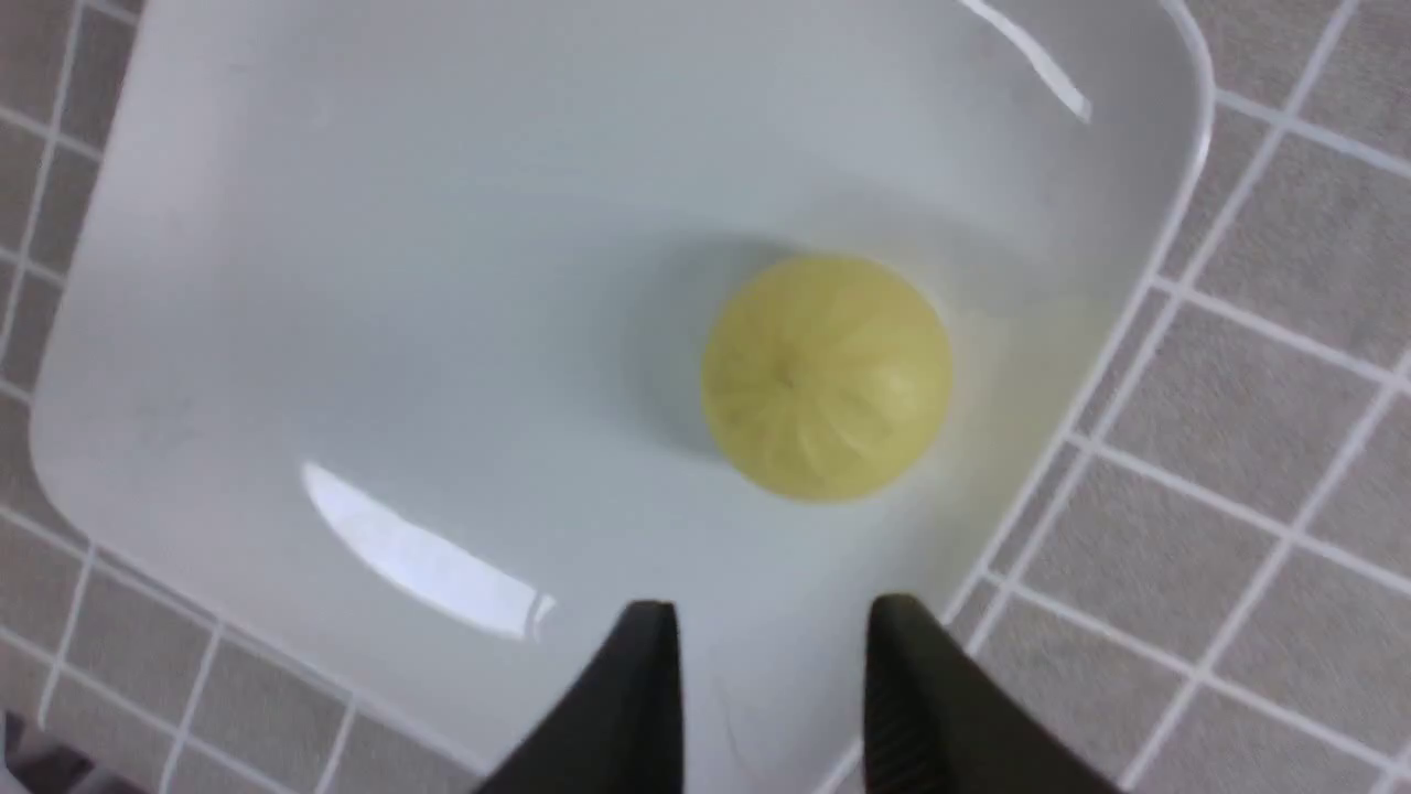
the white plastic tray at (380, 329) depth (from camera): 27 cm
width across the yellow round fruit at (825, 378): 5 cm
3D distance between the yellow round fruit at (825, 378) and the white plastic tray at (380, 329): 14 cm
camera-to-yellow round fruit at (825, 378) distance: 20 cm
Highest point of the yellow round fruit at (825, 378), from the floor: 5 cm
